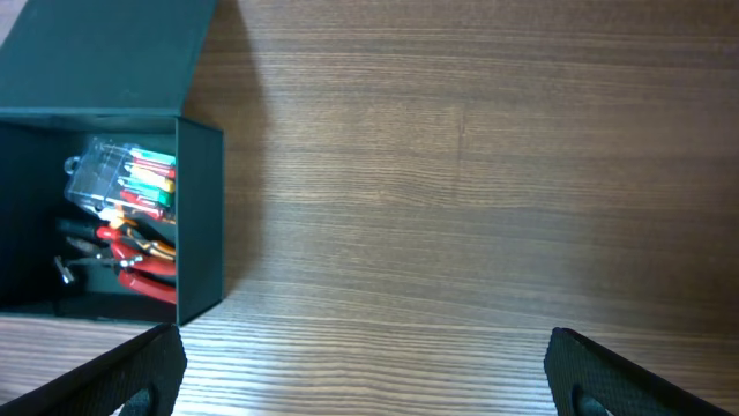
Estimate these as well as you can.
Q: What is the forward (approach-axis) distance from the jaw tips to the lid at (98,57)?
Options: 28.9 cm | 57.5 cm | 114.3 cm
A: 28.9 cm
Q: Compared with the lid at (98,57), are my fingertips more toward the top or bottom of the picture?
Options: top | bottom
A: bottom
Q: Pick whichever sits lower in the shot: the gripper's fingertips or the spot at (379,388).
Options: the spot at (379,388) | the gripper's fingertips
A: the spot at (379,388)
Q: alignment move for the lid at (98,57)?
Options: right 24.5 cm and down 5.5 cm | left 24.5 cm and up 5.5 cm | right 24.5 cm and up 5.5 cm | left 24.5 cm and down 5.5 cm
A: left 24.5 cm and up 5.5 cm
